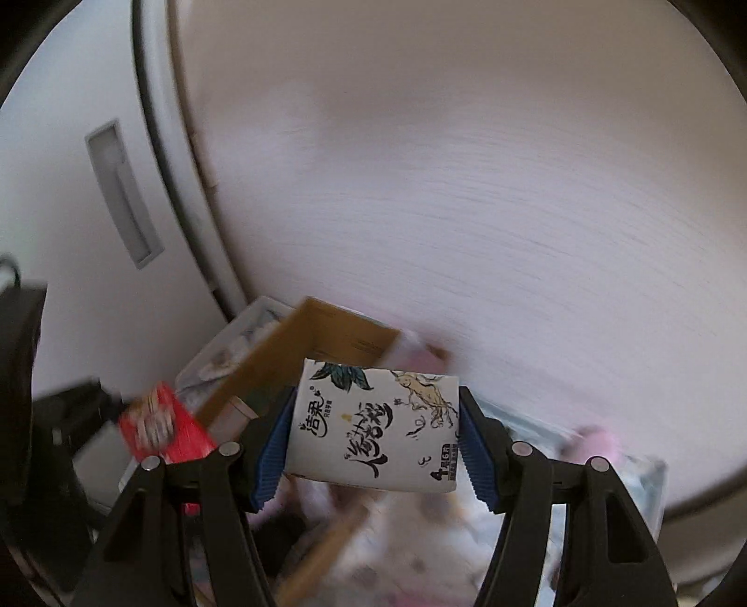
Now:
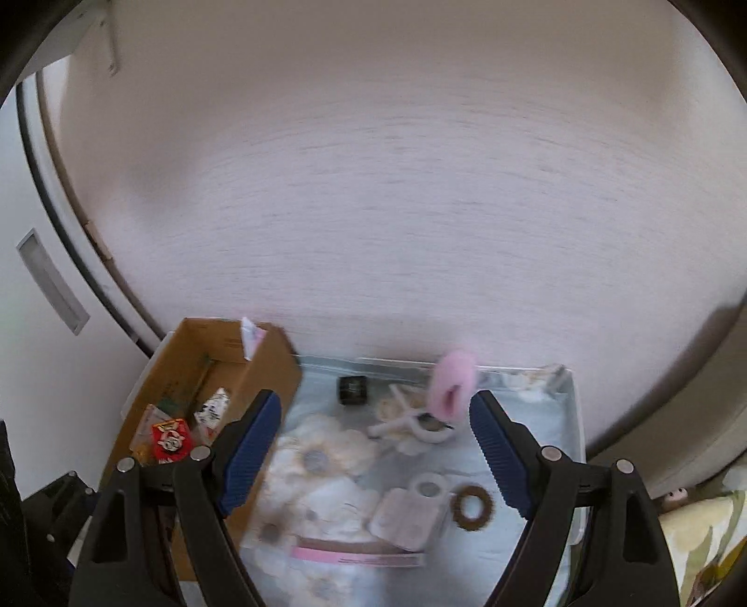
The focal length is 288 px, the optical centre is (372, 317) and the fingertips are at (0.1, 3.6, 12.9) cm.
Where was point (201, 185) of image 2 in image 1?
[443, 151]
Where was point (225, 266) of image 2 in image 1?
[401, 260]
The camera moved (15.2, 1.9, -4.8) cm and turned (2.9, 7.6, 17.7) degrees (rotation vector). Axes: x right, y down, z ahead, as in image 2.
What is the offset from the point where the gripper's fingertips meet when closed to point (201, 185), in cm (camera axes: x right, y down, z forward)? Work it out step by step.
Match in image 1: (443, 151)
Lens distortion: too large to triangulate
Estimated depth ~ 21.0 cm
Right of the camera ~ -15.8 cm
Down from the camera ~ -12.2 cm
From the fingertips = (right, down, depth) - fingertips = (-15.8, -12.2, 21.0) - (0.1, 3.6, 12.9) = (-15.9, -15.8, 8.1) cm
If I closed now, would that point be between the fingertips? no
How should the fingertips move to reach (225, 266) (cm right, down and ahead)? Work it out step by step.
Match in image 1: (401, 260)
Lens distortion: too large to triangulate
Estimated depth ~ 28.1 cm
Right of the camera ~ -16.0 cm
Down from the camera ~ -5.6 cm
From the fingertips = (right, down, depth) - fingertips = (-16.0, -5.6, 28.1) - (0.1, 3.6, 12.9) = (-16.1, -9.2, 15.2) cm
If I closed now, would that point be between the fingertips? no
